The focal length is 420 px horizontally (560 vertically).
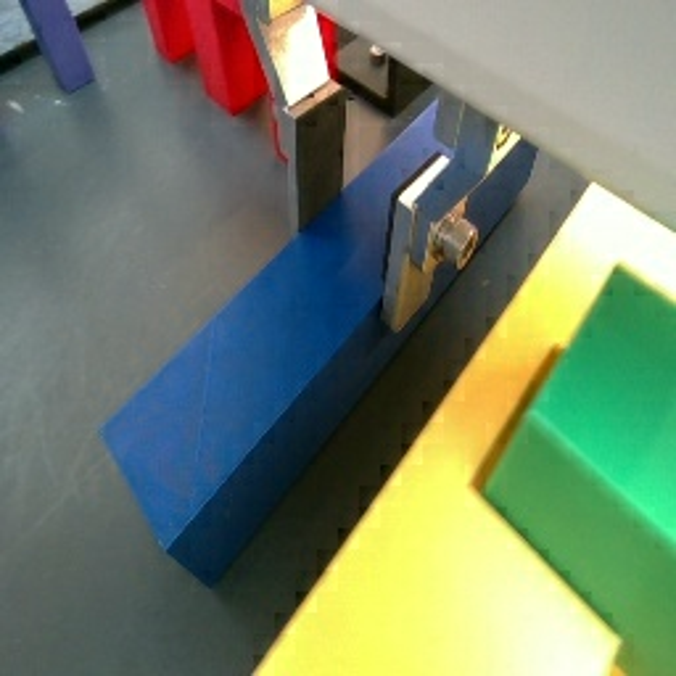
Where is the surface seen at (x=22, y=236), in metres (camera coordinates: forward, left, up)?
(0.214, 0.161, 0.041)

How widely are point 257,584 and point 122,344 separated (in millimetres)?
100

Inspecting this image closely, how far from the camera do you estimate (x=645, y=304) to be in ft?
0.26

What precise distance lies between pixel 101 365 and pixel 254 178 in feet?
0.35

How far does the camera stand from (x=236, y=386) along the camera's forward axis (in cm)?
13.4

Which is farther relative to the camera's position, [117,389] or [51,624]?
[117,389]

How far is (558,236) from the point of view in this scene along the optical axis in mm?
126

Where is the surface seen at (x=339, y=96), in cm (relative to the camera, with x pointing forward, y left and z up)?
(14.9, -0.3, 6.6)

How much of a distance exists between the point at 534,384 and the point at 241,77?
0.22 metres

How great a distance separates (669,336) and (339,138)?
4.60 inches

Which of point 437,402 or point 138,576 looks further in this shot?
point 437,402

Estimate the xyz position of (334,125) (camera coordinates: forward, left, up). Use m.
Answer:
(0.153, -0.001, 0.060)

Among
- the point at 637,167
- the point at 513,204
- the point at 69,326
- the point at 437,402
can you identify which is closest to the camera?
the point at 637,167

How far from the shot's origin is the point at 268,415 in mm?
127

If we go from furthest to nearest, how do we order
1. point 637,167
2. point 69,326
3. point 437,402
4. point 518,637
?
point 69,326
point 437,402
point 518,637
point 637,167

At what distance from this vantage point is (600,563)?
73 mm

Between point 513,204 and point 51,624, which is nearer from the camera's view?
point 51,624

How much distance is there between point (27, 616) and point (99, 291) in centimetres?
10.5

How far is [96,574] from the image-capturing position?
13.8cm

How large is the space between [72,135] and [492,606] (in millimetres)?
291

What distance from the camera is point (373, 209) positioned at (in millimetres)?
165

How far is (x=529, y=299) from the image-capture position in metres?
0.12

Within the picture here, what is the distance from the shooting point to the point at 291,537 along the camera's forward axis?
14.1cm
